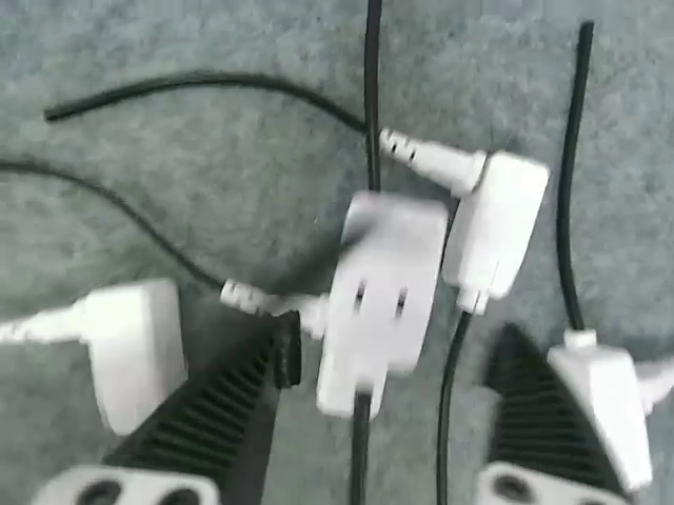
1. Now find how far the point at (415, 279) is from the white outlet socket seen at (381, 301). [mm] Reply in plain English.
Estimated: 12mm.
2. Which is closer to the camera if you compare the point at (5, 230) and the white outlet socket seen at (381, 301)? Reply in plain English.
Closer: the white outlet socket seen at (381, 301)
3. I want to know how far the plug seen at (495, 227) is from the camera. [mm] Reply in plain English.
Its depth is about 159mm.
4. Along the viewing direction, how far away is the point at (370, 456)? [mm] Reply in plain English.
Roughly 188mm.
5. Tell me the distance between the camera and the point at (221, 280). [mm] Reply in plain English.
182mm.
6. Guess how far the point at (643, 431) is from the lens. [mm] Reply in plain English.
Estimated at 165mm.
7. What is the depth value of the point at (415, 279)? [mm] Reply in plain English.
The depth is 146mm.
8. What's the range from the camera to the point at (457, 433)? [mm] Reply in plain English.
192mm from the camera.
